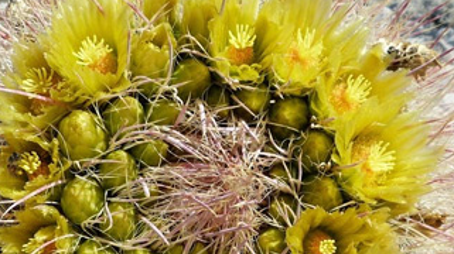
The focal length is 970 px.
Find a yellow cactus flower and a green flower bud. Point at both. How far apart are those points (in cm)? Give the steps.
Yellow cactus flower: at (92, 34), depth ≈ 43.9 cm
Green flower bud: at (152, 55), depth ≈ 42.4 cm
Offset in the image plane ≈ 3.0 cm
Depth offset = 43.9 − 42.4 = 1.5 cm
Distance = √(offset in the image plane² + depth offset²) = √(3.0² + 1.5²) = 3.4 cm
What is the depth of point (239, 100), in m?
0.43
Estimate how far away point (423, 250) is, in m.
0.47
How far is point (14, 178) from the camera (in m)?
0.42
